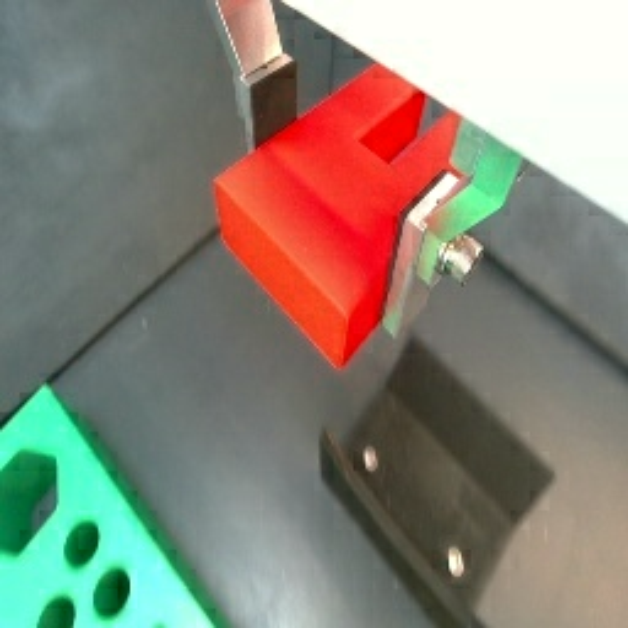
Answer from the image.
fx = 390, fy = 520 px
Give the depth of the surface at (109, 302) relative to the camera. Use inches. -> The surface at (109, 302) appears at a camera distance of 13.7 in.
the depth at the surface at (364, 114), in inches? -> The range from the camera to the surface at (364, 114) is 6.6 in.
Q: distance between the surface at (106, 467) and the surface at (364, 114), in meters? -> The surface at (106, 467) and the surface at (364, 114) sit about 0.242 m from each other.
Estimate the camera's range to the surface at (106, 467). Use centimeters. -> The camera is separated from the surface at (106, 467) by 26.8 cm.
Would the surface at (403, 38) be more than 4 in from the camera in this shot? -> no
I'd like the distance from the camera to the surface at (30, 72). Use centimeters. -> From the viewpoint of this photo, the surface at (30, 72) is 30.4 cm away.
